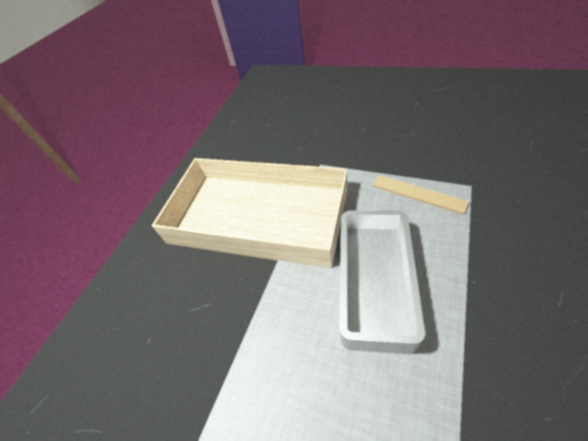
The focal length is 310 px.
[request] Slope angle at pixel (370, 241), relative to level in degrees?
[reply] 0
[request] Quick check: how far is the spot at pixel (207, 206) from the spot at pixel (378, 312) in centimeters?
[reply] 29.3
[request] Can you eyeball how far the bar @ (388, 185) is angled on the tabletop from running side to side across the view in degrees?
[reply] 32
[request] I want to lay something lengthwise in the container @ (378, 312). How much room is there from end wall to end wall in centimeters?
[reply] 14.5
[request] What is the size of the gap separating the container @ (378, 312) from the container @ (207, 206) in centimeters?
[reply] 0.5
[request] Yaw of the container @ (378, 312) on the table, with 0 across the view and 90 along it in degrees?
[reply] 84
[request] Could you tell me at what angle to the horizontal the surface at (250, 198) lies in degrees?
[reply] 0
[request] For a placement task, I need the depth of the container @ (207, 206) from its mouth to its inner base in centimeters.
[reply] 4.0
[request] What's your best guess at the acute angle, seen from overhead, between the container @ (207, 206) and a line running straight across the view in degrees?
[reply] 14
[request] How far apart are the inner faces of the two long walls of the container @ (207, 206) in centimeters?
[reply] 13.0
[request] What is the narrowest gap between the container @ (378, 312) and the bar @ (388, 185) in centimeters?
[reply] 5.7
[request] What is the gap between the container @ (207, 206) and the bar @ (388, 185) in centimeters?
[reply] 3.7
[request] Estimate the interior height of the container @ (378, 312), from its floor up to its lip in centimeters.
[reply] 2.9
